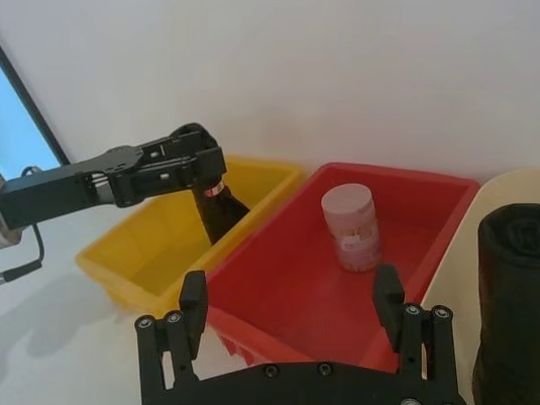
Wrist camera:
> What is the maximum extent of the pink-lidded jar? In centimeters, please. Round it. Digits only.
9
> Give your best guess for how wide the pink-lidded jar is. In centimeters, please. Round it. Digits only.
5
> Could you check which is nearer to the camera, the pink-lidded jar or the lumpy black roll?
lumpy black roll
